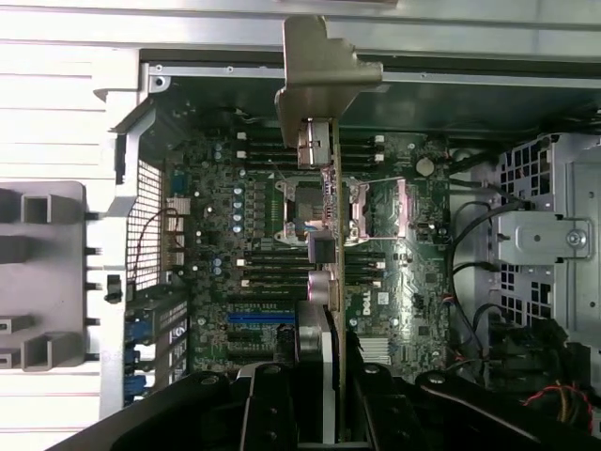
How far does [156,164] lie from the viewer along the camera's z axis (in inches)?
13.72

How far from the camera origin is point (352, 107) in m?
0.343

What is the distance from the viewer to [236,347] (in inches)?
15.77

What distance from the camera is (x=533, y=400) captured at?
326 millimetres

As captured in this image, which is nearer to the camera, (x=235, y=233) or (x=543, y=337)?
(x=543, y=337)

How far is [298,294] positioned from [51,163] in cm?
31.9

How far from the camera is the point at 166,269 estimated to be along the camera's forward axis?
380mm

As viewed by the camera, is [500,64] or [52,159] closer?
[500,64]

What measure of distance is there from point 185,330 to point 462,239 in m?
0.321

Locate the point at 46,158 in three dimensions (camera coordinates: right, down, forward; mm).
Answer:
(-290, -82, 419)

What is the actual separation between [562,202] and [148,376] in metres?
0.390

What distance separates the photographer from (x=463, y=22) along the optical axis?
444 mm

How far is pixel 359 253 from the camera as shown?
0.404 metres

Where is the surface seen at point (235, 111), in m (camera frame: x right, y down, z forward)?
(-0.062, -0.114, 0.356)

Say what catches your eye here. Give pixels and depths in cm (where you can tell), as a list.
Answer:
- gpu [324, 188]
- motherboard [217, 226]: 40.3 cm

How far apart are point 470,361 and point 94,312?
416 millimetres

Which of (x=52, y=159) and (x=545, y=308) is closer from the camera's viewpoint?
(x=545, y=308)

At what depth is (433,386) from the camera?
102mm
